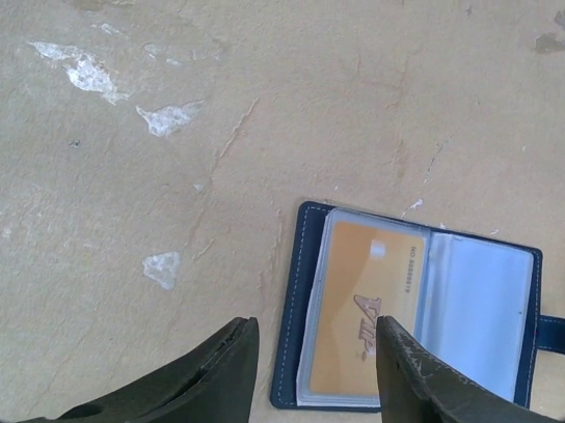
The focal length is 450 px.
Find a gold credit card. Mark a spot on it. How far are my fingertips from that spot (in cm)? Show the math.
Where the fingertips would meet: pixel (315, 327), depth ≈ 14.8 cm
Gold credit card: pixel (376, 255), depth ≈ 22.8 cm
Ahead = object depth - fingertip depth = 22.8 - 14.8 = 8.0 cm
Right of the fingertips ≈ 2.7 cm
Down from the fingertips ≈ -2.3 cm
Straight-line distance = sqrt(ahead^2 + right^2 + down^2) = sqrt(8.0^2 + 2.7^2 + (-2.3)^2) = 8.8 cm
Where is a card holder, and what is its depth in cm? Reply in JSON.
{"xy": [554, 335], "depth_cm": 26.9}
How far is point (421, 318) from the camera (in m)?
0.24
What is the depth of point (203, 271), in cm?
21.0
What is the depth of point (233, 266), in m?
0.21
